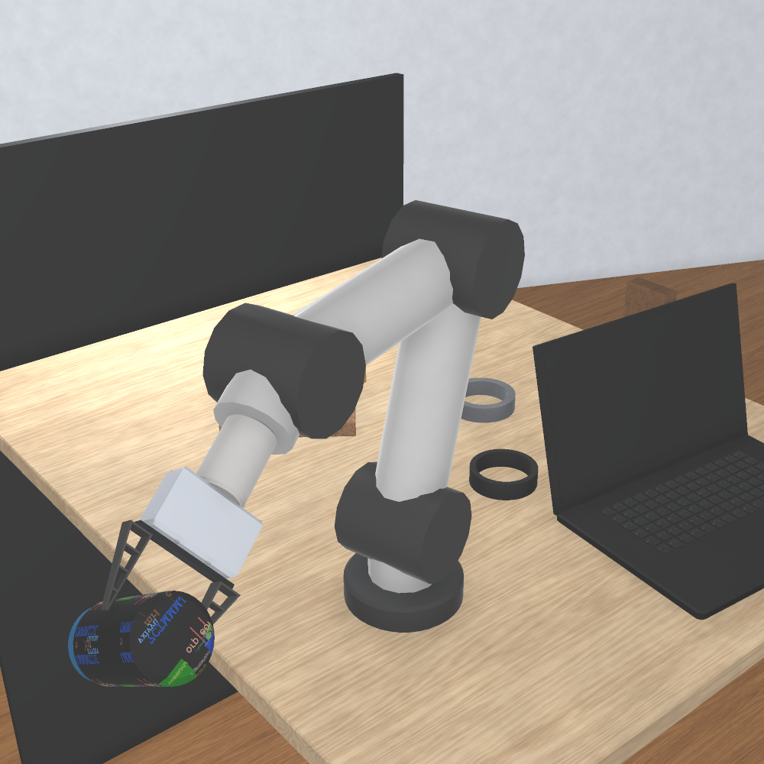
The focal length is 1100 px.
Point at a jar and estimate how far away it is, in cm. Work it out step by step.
Location: (143, 641)
Opposite edges: (141, 595), (141, 686)
Apparent size = 686 - 595 = 91 px
True size: about 6.9 cm
Depth = focal length * true size / apparent size = 1100 * 6.9 / 91 = 83.4 cm
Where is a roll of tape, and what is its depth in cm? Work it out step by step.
Location: (503, 487)
Opposite edges: (469, 474), (537, 474)
Apparent size = 537 - 469 = 68 px
True size: about 9.0 cm
Depth = focal length * true size / apparent size = 1100 * 9.0 / 68 = 145.6 cm
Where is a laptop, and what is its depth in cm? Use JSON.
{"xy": [659, 448], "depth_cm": 147.0}
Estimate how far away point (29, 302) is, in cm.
177.6
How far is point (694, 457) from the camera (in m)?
1.51
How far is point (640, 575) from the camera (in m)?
1.28
